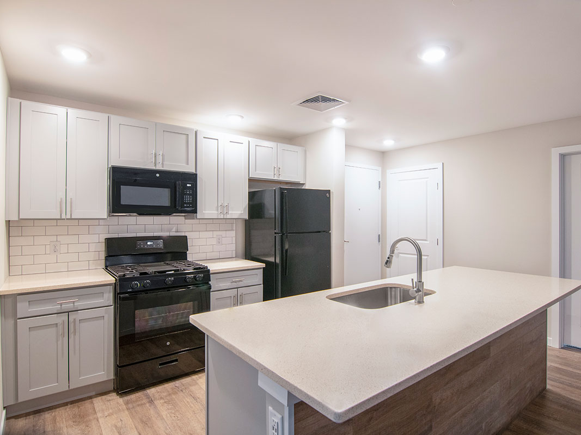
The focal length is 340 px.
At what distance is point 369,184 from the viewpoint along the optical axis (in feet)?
16.2

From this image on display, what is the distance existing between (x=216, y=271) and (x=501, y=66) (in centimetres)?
269

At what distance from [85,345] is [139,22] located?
2.22 m

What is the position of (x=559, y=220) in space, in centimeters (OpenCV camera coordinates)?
(275, 3, 340)

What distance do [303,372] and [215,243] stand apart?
2.89 metres

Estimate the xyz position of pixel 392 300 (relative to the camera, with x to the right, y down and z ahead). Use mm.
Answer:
(683, 556, 2237)

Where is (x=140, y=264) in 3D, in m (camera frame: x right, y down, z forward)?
(-1.39, 0.44, 3.17)

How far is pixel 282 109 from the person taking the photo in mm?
3150

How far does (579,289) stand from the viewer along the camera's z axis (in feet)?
7.25

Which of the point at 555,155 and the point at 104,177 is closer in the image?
the point at 104,177

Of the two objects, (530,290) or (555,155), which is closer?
(530,290)

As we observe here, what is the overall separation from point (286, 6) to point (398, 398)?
185 cm

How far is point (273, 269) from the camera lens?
3461 millimetres

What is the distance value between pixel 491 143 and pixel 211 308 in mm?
3630

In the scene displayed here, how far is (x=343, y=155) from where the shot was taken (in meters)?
3.86

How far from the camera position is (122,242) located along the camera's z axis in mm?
3113

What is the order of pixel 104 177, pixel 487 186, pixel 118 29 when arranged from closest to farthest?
pixel 118 29
pixel 104 177
pixel 487 186

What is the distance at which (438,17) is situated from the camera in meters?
1.67

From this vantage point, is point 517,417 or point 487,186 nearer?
point 517,417

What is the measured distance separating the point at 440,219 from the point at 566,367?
2.01 metres

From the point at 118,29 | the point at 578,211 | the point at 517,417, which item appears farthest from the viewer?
the point at 578,211

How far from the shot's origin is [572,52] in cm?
199

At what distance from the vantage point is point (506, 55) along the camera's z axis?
203 cm
